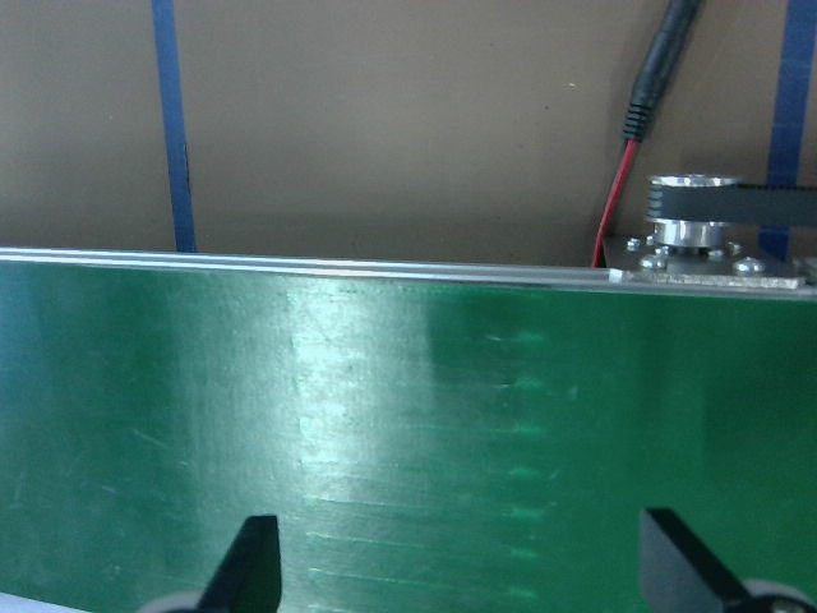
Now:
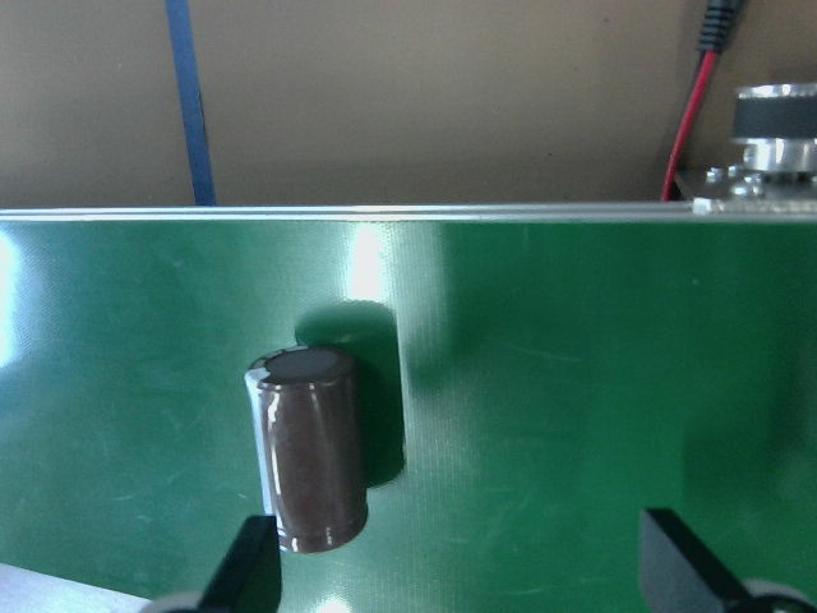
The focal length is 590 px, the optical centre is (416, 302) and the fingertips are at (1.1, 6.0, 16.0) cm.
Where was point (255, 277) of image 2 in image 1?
[234, 322]
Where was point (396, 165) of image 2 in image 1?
[366, 221]
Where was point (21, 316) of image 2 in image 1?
[3, 349]
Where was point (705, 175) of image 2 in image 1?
[626, 244]
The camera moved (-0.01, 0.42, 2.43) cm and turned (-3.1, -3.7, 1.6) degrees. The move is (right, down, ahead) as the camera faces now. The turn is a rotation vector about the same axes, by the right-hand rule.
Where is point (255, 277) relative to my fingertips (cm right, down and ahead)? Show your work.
Same point in image 1: (234, 322)
Lens distortion: small
With the camera's turn undone = (234, 322) rotated by (3.1, 3.7, -1.6) degrees = (275, 294)
Disparity in x = 275 - 255 = 20 px
Pixels from centre = 275 - 416 = -141 px
Depth = (focal length · move right - pixels from centre · move ahead) / disparity = (590 · (-0.01) - (-141) · 2.43) / 20 = (-5.9 - (-342.63)) / 20 = 336.73 / 20 = 16.8 cm
Right of the camera = (x - centre x) · depth / focal length = (255 - 416) · 16.8 / 590 = -4.6 cm
Down from the camera = (y - centre y) · depth / focal length = (277 - 302) · 16.8 / 590 = -0.7 cm
Offset = (right, down, depth) - fingertips = (-4.6, -0.7, 16.8) - (1.1, 6.0, 16.0) = (-5.7, -6.7, 0.8) cm
Between the fingers? no
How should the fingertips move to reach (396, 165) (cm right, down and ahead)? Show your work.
Same point in image 1: (366, 221)
Lens distortion: small
With the camera's turn undone = (366, 221) rotated by (3.1, 3.7, -1.6) degrees = (401, 189)
Disparity in y = 189 - 165 = 24 px
Pixels from centre = 189 - 302 = -113 px
Depth = (focal length · move down - pixels from centre · move ahead) / disparity = (590 · 0.42 - (-113) · 2.43) / 24 = (247.8 - (-274.59)) / 24 = 522.39 / 24 = 21.8 cm
Right of the camera = (x - centre x) · depth / focal length = (396 - 416) · 21.8 / 590 = -0.7 cm
Down from the camera = (y - centre y) · depth / focal length = (165 - 302) · 21.8 / 590 = -5.1 cm
Offset = (right, down, depth) - fingertips = (-0.7, -5.1, 21.8) - (1.1, 6.0, 16.0) = (-1.8, -11.1, 5.8) cm
Between the fingers? no
